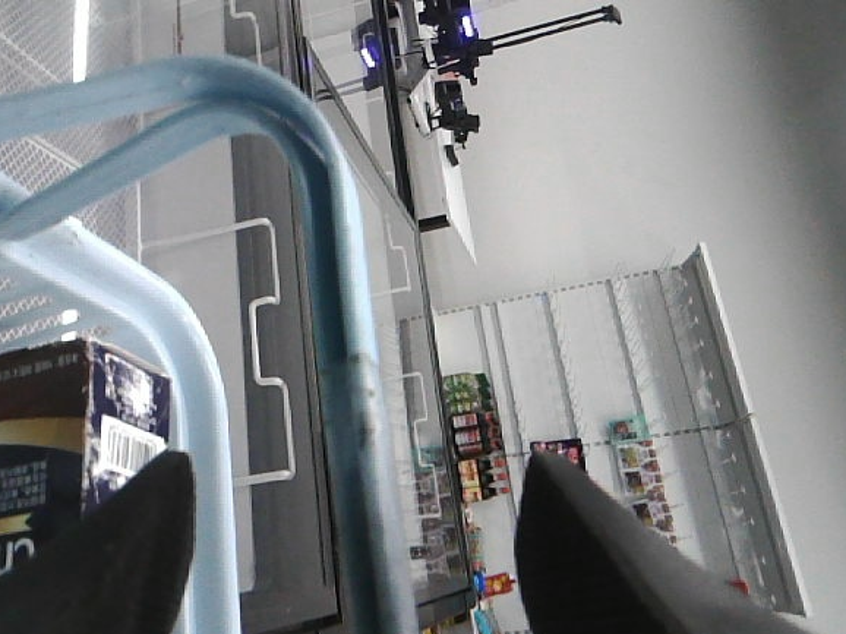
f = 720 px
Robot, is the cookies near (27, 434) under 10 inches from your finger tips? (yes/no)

yes

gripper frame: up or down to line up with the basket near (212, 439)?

In the gripper's own frame, the vertical direction toward the basket near (212, 439) is down.

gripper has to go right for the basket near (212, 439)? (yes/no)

no

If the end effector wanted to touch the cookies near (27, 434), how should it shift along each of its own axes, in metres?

Shift 0.097 metres left, 0.037 metres down and 0.086 metres forward.

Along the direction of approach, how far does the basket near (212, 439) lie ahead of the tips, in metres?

I'd say 0.142 metres.

